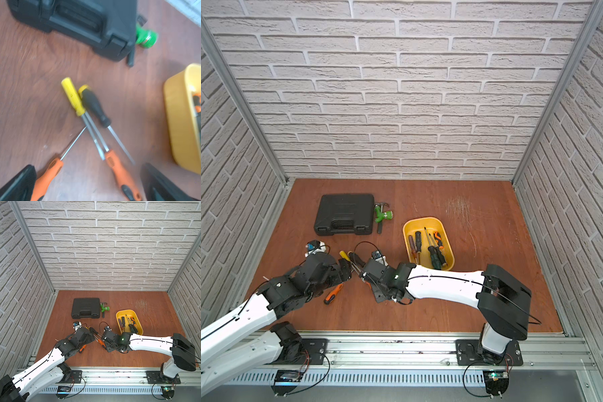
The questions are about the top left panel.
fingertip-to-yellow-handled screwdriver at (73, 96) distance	5 in
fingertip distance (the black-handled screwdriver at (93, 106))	5 in
